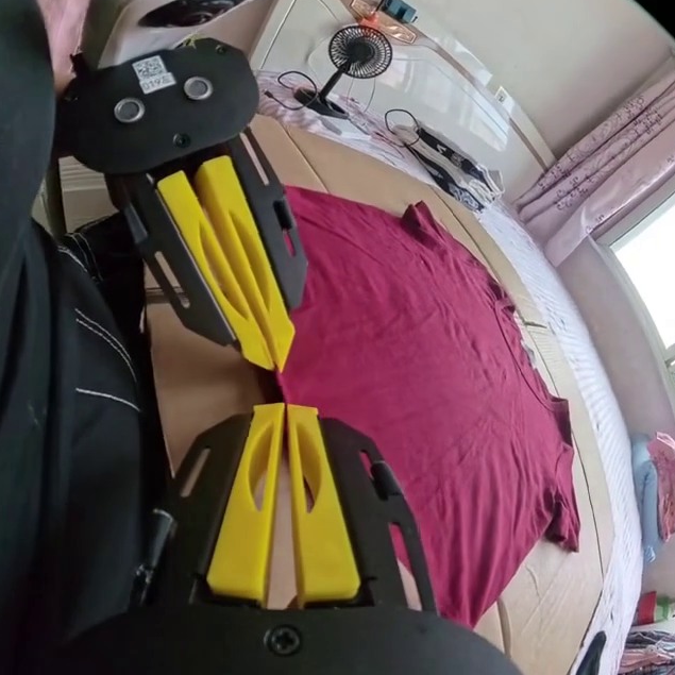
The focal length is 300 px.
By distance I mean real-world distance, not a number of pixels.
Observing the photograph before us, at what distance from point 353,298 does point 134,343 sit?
25.9 centimetres

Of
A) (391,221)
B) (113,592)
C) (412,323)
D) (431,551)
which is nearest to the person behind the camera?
(113,592)

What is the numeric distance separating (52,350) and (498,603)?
53.6cm

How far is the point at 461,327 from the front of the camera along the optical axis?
0.510m

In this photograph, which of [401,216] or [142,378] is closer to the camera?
[142,378]

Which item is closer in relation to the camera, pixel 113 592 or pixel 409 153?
pixel 113 592

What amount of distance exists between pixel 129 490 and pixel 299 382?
0.570 ft

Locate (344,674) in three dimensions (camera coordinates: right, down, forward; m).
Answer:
(0.004, 0.053, 0.028)

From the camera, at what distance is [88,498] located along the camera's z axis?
12.4cm

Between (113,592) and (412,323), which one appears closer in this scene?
(113,592)

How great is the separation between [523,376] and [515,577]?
0.404 meters

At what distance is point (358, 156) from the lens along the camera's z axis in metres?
0.801

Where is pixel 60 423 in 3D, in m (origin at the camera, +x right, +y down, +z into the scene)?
(-0.164, 0.042, 0.122)

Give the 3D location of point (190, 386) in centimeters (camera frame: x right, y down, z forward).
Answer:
(-12.4, 3.8, 23.1)

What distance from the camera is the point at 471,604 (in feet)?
0.748

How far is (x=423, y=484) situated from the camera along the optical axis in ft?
0.944

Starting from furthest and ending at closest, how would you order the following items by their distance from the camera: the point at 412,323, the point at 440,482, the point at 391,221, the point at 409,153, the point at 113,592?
the point at 409,153
the point at 391,221
the point at 412,323
the point at 440,482
the point at 113,592

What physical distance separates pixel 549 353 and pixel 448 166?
90.8 cm

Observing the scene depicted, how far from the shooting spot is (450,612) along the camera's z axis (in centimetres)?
21.1

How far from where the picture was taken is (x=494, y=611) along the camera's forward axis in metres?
0.249

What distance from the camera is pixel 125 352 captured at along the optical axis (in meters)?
0.213

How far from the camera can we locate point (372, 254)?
47.4 cm

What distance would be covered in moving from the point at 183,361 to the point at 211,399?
4.3 centimetres
